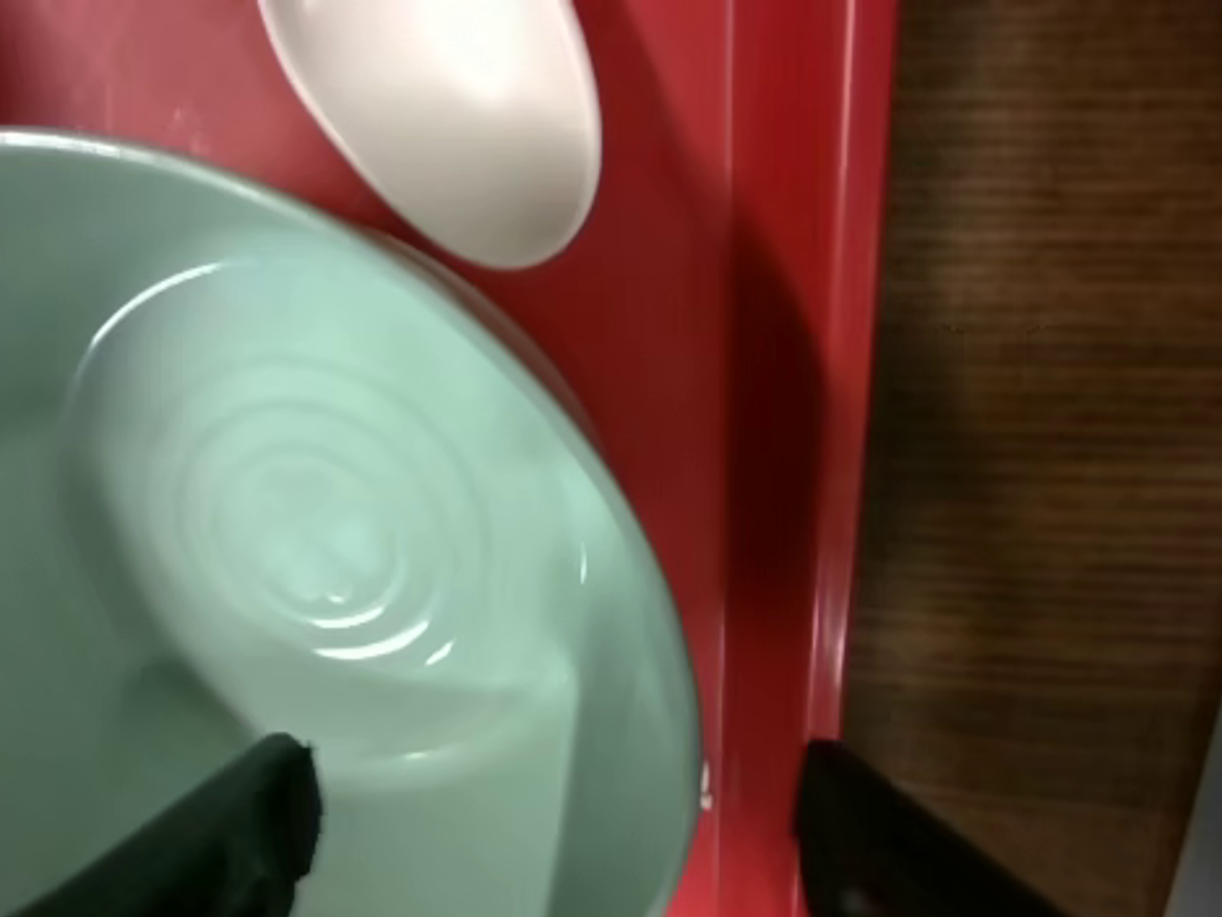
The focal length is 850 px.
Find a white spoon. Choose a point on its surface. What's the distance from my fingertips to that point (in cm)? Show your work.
Where the fingertips would meet: at (547, 776), depth ≈ 9.5 cm
White spoon: at (444, 82), depth ≈ 10.1 cm
Ahead = object depth - fingertip depth = 10.1 - 9.5 = 0.6 cm
Right of the fingertips ≈ -1.2 cm
Down from the fingertips ≈ -8.1 cm
Distance = √(ahead² + right² + down²) = √(0.6² + (-1.2)² + (-8.1)²) = 8.2 cm
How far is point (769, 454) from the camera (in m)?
0.113
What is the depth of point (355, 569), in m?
0.135
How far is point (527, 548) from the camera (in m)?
0.127
